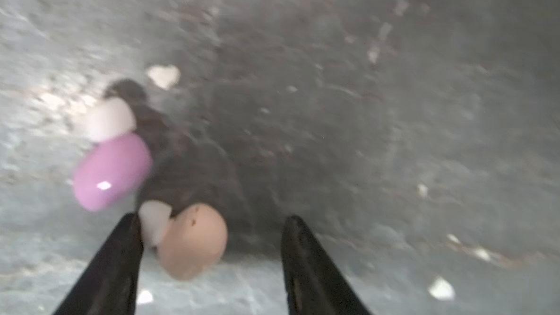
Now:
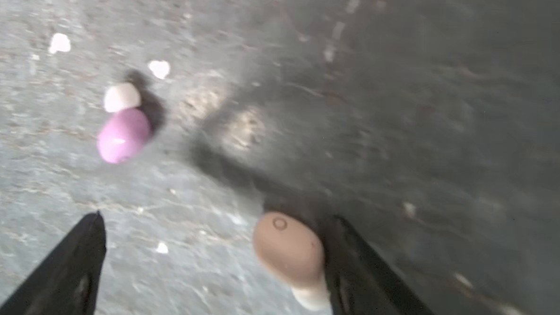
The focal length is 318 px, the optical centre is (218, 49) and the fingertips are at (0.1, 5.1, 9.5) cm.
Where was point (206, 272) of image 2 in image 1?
[205, 307]
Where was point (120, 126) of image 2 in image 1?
[110, 160]
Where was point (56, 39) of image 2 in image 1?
out of view
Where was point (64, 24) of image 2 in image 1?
out of view
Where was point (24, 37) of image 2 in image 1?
out of view
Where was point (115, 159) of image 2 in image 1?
[97, 204]
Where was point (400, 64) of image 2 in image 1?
[433, 64]
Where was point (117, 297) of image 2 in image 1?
out of view
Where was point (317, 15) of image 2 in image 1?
[367, 16]
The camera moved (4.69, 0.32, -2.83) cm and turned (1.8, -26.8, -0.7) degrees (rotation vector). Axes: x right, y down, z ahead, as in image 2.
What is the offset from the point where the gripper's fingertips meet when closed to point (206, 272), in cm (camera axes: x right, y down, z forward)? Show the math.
Match in image 1: (205, 307)
Lens distortion: small
With the camera's turn undone = (205, 307) rotated by (-1.8, 26.8, 0.7) degrees = (361, 351)
Parallax in x = 361 - 206 = 155 px
Pixels from centre = 361 - 218 = 143 px
Depth = (focal length * move right - pixels from centre * move ahead) / parallax = (318 * 4.69 - 143 * (-2.83)) / 155 = (1491.42 - (-404.69)) / 155 = 1896.11 / 155 = 12.2 cm
Right of the camera: about -0.5 cm
Down from the camera: about 8.0 cm
Offset = (right, down, depth) - fingertips = (-0.5, 8.0, 12.2) - (0.1, 5.1, 9.5) = (-0.6, 2.9, 2.7) cm
Would the fingertips close on that exact spot? no
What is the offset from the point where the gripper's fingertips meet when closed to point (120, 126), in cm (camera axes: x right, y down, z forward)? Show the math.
Match in image 1: (110, 160)
Lens distortion: small
With the camera's turn undone = (110, 160) rotated by (-1.8, 26.8, 0.7) degrees = (261, 166)
Parallax in x = 261 - 120 = 141 px
Pixels from centre = 261 - 218 = 43 px
Depth = (focal length * move right - pixels from centre * move ahead) / parallax = (318 * 4.69 - 43 * (-2.83)) / 141 = (1491.42 - (-121.69)) / 141 = 1613.11 / 141 = 11.4 cm
Right of the camera: about -3.5 cm
Down from the camera: about 2.6 cm
Offset = (right, down, depth) - fingertips = (-3.5, 2.6, 11.4) - (0.1, 5.1, 9.5) = (-3.6, -2.5, 1.9) cm
Would the fingertips close on that exact spot? no
